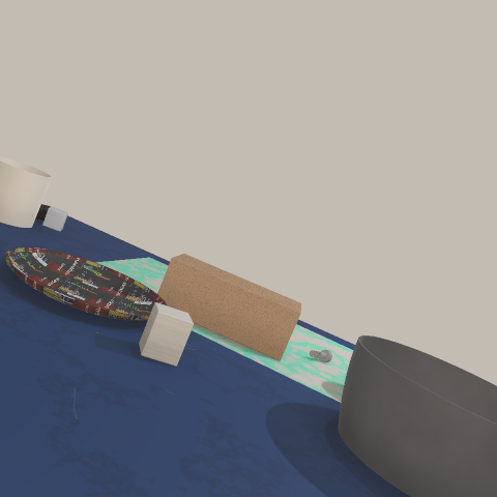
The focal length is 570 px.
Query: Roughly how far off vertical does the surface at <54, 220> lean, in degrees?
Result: About 0°.
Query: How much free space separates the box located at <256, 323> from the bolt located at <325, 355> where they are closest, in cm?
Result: About 3.2 centimeters.
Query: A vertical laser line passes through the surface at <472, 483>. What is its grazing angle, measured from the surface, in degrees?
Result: About 12°.
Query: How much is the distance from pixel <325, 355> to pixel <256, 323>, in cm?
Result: About 12.4 centimeters.
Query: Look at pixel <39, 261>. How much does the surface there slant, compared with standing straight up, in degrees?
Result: About 67°.
